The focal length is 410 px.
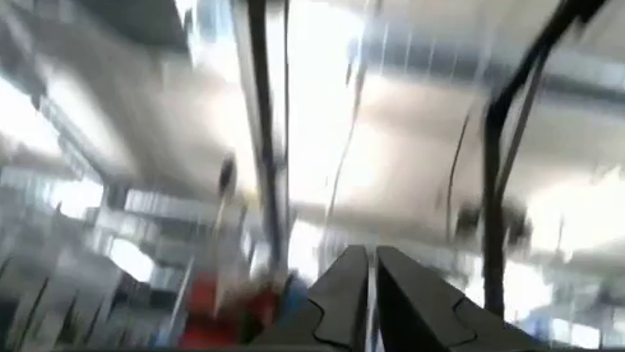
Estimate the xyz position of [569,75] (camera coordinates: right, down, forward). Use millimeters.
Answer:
(1428, -556, 2242)

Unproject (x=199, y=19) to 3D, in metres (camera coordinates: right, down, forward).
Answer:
(-0.626, -0.870, 2.373)

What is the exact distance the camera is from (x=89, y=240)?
4.617 metres

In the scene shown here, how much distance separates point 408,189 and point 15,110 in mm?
3124

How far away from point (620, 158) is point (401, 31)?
1736 millimetres

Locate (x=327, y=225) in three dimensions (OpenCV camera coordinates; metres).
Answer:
(0.146, 0.472, 3.942)

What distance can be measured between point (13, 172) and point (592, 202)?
5.083 m

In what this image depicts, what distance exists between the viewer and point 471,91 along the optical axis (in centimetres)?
241.8

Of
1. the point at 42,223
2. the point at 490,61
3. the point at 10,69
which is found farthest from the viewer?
the point at 42,223

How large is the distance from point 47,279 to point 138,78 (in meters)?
2.585

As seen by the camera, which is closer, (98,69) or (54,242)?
(98,69)

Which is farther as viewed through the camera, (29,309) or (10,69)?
(29,309)

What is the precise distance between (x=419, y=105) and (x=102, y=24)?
1.967 meters

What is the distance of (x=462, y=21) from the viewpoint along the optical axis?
208.1 centimetres

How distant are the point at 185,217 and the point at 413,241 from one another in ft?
7.564

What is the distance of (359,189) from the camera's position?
11.220 feet

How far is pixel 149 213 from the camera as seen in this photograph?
431.4 cm

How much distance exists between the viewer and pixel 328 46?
2328mm

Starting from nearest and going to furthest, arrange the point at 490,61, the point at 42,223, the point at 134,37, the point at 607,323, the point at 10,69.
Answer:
the point at 490,61
the point at 134,37
the point at 10,69
the point at 607,323
the point at 42,223

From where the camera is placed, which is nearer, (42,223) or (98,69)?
(98,69)

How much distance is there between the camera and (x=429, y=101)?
99.88 inches

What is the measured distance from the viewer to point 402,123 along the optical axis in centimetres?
272.5

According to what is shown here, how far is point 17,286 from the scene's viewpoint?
391.5 cm
